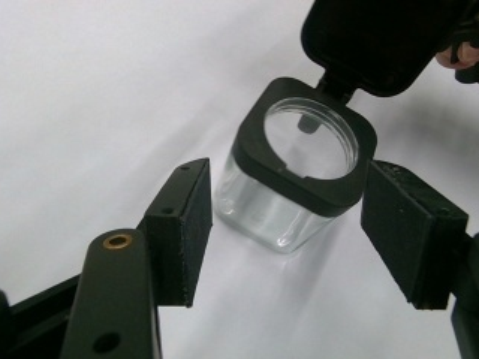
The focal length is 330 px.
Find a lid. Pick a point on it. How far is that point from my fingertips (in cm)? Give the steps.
Where the fingertips would meet: at (285, 185), depth ≈ 11.2 cm
Lid: at (373, 41), depth ≈ 18.3 cm
Forward = object depth - fingertip depth = 18.3 - 11.2 = 7.1 cm
Right of the fingertips ≈ 5.7 cm
Down from the fingertips ≈ -8.1 cm
Total distance = sqrt(forward^2 + right^2 + down^2) = sqrt(7.1^2 + 5.7^2 + (-8.1)^2) = 12.2 cm
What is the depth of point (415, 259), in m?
0.08
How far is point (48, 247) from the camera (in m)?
0.19
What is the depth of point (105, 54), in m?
0.28
